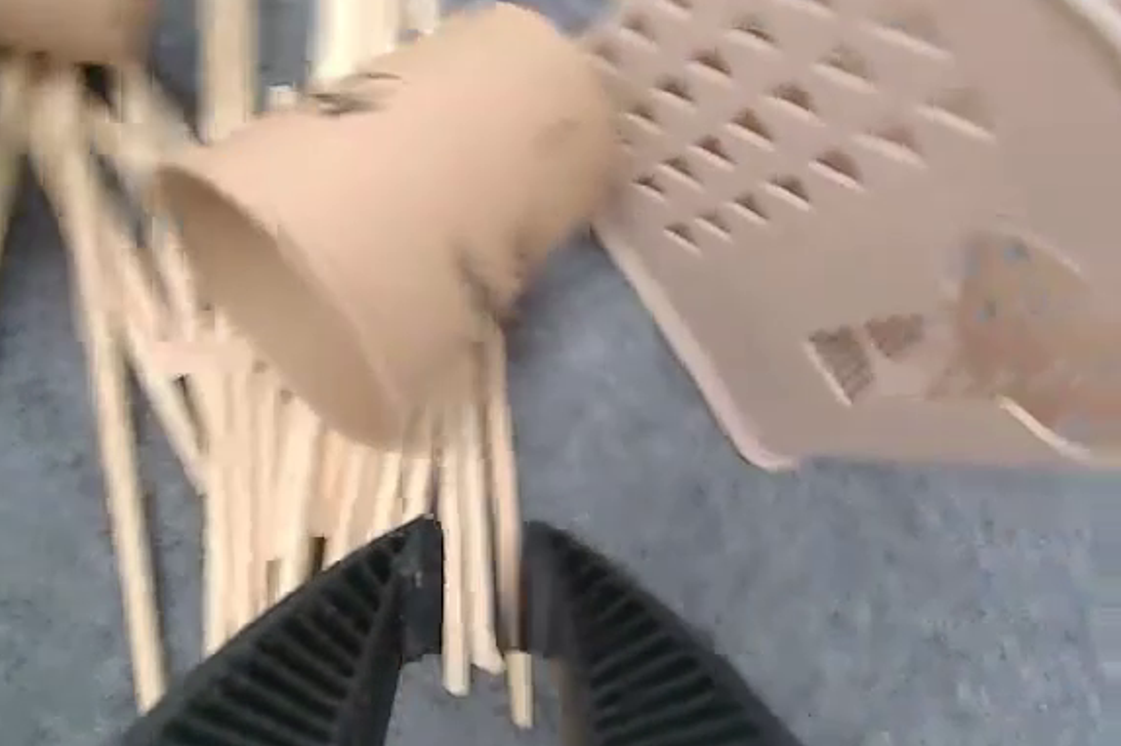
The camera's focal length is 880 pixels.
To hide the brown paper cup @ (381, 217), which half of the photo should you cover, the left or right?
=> left
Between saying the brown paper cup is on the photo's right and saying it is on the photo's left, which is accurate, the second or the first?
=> the second
